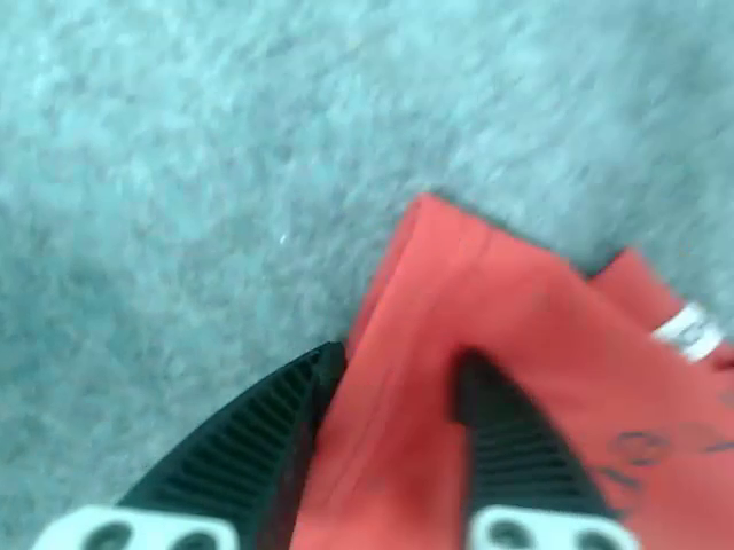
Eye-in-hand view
depth to the point at (501,351) = 0.12 m.
depth reading for the point at (37,285) = 0.11 m.
depth reading for the red shirt near (539,334) = 0.12 m.
the point at (470,87) z-depth = 0.10 m.
